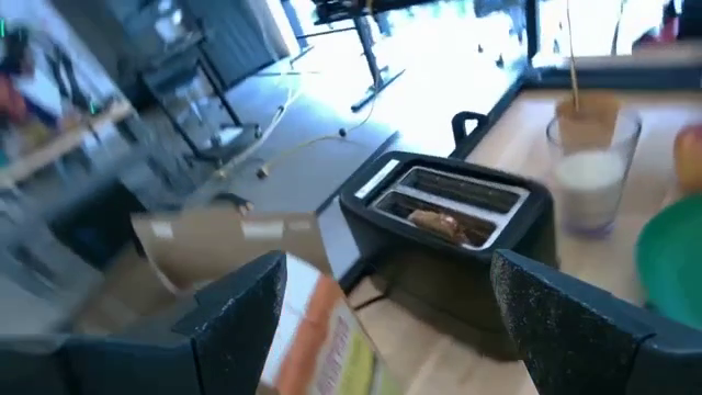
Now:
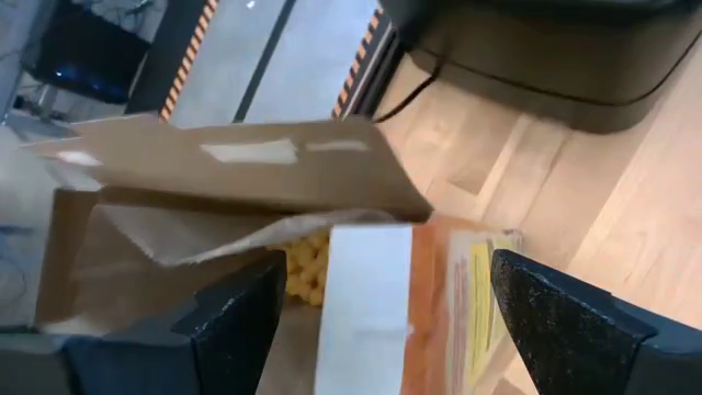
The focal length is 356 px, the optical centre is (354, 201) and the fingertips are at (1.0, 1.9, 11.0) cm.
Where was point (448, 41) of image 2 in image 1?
[395, 272]
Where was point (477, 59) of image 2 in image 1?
[412, 286]
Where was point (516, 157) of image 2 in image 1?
[434, 373]
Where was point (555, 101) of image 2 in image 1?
[469, 330]
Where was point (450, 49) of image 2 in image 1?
[396, 277]
